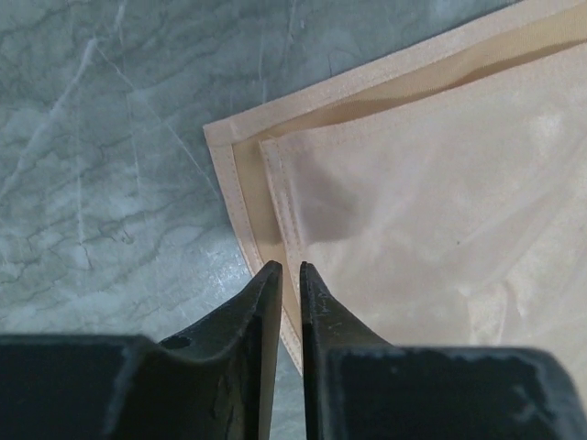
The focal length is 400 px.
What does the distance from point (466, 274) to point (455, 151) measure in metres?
0.061

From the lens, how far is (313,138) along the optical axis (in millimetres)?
152

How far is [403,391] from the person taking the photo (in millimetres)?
31

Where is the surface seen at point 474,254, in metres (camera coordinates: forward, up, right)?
(0.181, -0.016, 0.084)

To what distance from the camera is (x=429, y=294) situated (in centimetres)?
18.7

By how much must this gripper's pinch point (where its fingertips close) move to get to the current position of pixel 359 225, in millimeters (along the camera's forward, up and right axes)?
(21, 16, 30)

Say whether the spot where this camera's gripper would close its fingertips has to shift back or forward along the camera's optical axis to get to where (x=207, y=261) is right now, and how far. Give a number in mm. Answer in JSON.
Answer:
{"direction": "forward", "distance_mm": 21}

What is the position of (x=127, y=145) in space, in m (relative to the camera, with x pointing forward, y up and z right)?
(0.149, 0.028, -0.062)

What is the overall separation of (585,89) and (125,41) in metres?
0.177

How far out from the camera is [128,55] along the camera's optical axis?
13.7cm

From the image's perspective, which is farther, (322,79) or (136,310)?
(136,310)

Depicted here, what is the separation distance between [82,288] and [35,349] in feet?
0.499

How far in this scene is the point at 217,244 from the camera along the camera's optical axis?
0.167 meters

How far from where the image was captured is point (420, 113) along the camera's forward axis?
0.503 feet

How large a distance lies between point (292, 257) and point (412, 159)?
2.55 inches

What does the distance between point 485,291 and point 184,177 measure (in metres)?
0.150

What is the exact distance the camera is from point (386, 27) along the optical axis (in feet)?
0.463

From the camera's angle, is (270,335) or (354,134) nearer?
(270,335)

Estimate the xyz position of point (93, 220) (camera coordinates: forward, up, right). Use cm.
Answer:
(15.8, 0.0, -7.9)

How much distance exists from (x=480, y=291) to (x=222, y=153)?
13.7 centimetres

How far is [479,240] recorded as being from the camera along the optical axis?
0.584 feet

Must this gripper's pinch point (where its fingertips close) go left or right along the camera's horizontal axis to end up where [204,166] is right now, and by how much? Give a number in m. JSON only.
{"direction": "left", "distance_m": 0.033}

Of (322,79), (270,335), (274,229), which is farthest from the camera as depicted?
(274,229)

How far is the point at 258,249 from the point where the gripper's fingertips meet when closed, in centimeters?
2.5

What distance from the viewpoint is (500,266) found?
0.605 feet

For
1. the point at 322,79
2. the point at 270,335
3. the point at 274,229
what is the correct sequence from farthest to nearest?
the point at 274,229, the point at 322,79, the point at 270,335
